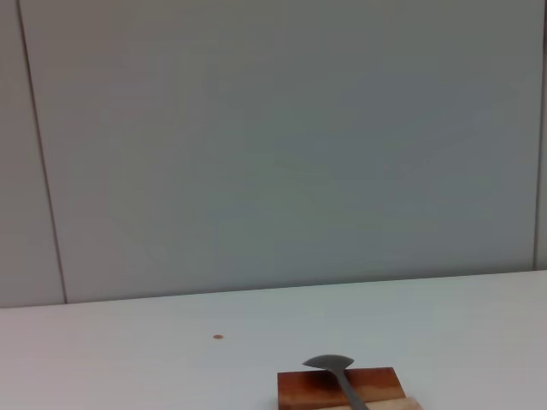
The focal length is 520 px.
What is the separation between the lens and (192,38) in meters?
0.392

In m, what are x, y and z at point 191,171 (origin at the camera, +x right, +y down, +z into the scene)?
(-0.062, -0.029, 0.419)

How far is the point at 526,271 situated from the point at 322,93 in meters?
0.233

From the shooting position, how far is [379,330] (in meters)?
0.354

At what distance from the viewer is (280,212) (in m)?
0.430

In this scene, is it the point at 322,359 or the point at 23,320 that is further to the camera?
the point at 23,320

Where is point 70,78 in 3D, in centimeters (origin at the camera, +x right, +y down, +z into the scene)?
(-14.9, -9.8, 39.7)

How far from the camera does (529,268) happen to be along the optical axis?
0.449m

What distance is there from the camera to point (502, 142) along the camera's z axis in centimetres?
42.1

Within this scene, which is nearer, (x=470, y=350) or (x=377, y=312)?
(x=470, y=350)

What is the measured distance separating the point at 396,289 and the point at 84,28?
31.3 centimetres

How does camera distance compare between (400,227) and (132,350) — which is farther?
(400,227)

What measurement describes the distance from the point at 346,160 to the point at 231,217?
0.105 meters

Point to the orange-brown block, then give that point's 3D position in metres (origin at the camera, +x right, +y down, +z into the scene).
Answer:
[376,389], at (0.052, 0.087, 0.251)

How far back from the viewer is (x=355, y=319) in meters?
0.372

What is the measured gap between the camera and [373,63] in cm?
40.1

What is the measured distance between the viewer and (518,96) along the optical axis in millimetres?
412

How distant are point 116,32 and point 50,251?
18.5 cm
